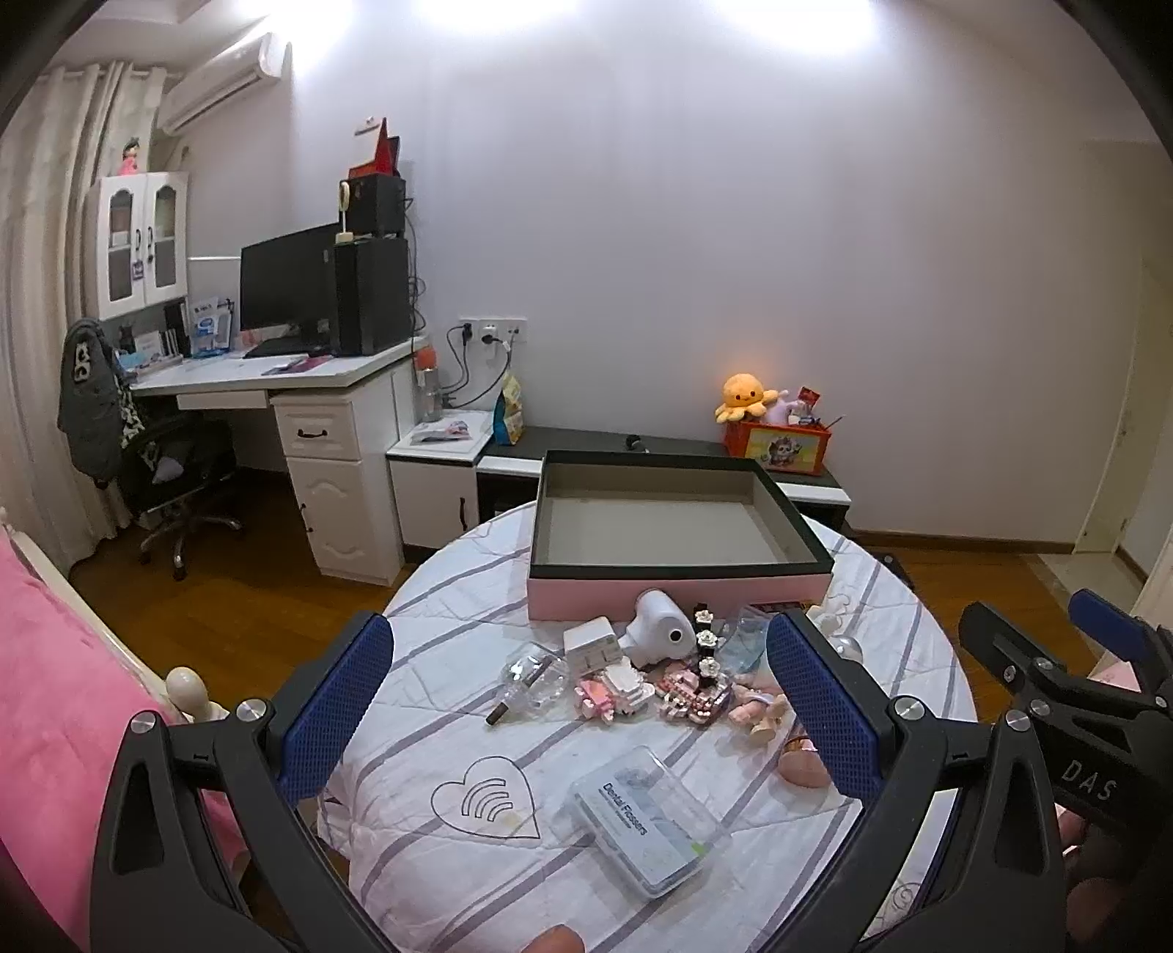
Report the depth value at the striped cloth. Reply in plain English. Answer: 36.2 centimetres or so.
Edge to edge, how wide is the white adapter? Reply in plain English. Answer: Looks like 4.0 centimetres.
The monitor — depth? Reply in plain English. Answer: Depth: 133.6 centimetres.
